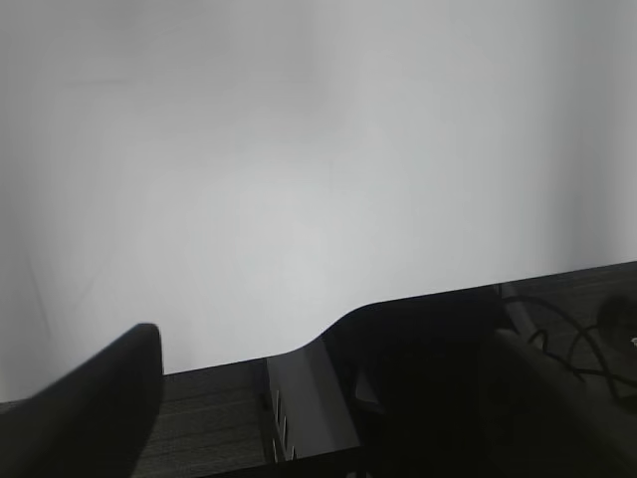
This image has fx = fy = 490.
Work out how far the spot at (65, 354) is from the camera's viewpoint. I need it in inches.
10.9 inches
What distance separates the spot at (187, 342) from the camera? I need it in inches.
11.3 inches
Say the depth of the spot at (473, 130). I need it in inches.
11.1 inches
